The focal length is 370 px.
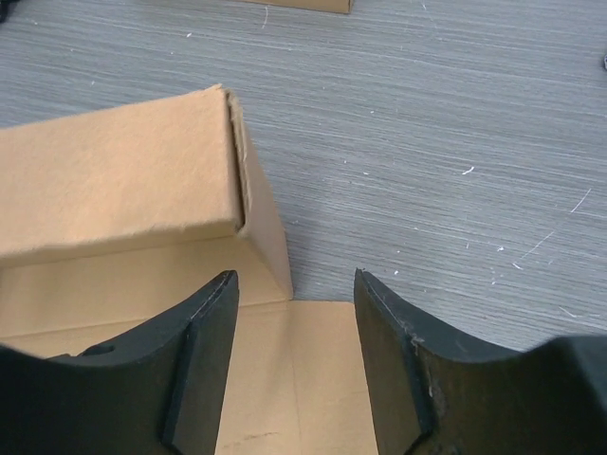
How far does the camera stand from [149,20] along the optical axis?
40.6cm

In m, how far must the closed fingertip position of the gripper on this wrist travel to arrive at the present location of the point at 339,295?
0.157

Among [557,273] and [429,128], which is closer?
[557,273]

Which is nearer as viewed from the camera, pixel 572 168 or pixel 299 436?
pixel 299 436

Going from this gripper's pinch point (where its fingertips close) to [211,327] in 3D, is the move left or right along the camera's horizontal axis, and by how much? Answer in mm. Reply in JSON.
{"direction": "left", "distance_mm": 23}

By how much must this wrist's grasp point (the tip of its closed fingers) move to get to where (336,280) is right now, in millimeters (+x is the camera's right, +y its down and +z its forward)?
(33, 21, 153)

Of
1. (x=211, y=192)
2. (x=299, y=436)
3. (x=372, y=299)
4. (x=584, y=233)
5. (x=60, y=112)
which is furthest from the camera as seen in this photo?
(x=60, y=112)

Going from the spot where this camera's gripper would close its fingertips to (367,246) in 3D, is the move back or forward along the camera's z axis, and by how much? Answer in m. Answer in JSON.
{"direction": "forward", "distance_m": 0.160}

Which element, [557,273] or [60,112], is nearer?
[557,273]

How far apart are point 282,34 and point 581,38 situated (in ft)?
0.951

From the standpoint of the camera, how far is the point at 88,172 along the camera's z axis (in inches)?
5.55

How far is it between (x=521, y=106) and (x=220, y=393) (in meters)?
0.357

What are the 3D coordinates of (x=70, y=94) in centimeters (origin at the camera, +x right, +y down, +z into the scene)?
(-23.7, -14.3, 38.4)

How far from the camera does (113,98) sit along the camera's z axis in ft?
1.239

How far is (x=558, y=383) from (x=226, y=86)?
382 mm

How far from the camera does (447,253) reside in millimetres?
302

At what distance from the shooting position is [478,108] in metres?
0.339

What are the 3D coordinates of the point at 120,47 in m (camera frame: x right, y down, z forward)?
(-0.191, -0.198, 0.397)

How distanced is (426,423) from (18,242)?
14.5cm

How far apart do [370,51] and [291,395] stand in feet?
1.066

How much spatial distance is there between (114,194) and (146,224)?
1.9 cm

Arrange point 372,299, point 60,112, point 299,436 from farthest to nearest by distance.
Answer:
1. point 60,112
2. point 299,436
3. point 372,299

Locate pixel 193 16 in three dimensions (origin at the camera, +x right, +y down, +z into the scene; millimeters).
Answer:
(-115, -234, 402)

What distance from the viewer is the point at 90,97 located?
1.248 feet

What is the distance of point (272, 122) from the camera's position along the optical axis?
353 millimetres

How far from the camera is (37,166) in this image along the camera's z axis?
145 millimetres

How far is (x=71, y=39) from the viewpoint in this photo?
407 millimetres
